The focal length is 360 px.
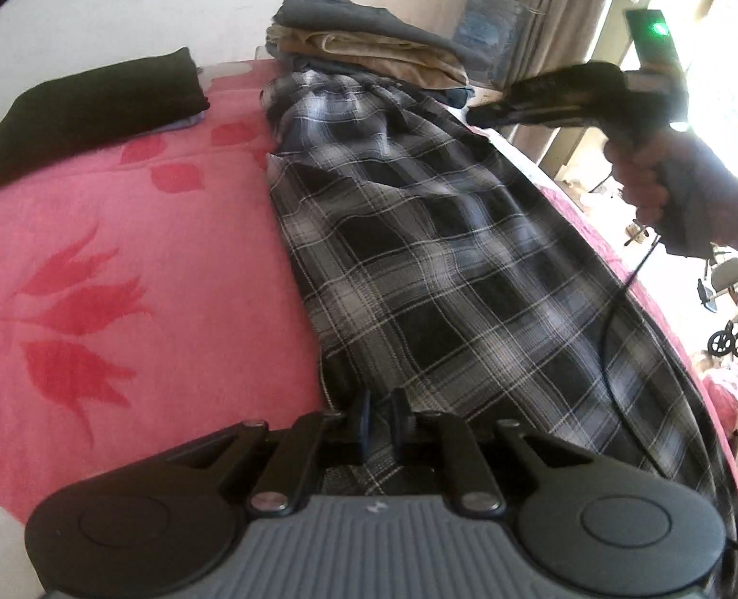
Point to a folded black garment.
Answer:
(100, 107)

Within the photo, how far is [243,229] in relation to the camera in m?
0.215

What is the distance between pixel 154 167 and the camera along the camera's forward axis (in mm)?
239

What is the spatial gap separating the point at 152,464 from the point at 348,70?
42.1cm

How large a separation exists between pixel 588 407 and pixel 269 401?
0.162 m

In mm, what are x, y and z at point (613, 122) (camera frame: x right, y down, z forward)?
(179, -133, 191)

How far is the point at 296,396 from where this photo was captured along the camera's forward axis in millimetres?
158

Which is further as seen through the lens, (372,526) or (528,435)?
(528,435)

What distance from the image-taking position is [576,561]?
0.037 meters

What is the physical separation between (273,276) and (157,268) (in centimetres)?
7.2

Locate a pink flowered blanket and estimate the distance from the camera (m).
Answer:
[134,255], 0.185 m

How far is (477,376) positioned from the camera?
154 mm

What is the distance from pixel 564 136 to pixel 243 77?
1.589 meters

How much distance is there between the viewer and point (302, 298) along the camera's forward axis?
0.606ft

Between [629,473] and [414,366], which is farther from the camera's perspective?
[414,366]

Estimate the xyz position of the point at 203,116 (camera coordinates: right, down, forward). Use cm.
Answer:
(-16.6, -18.5, 29.6)

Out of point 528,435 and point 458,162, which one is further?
point 458,162

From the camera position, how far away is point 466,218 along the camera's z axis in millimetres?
223

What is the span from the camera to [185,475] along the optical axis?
0.061m
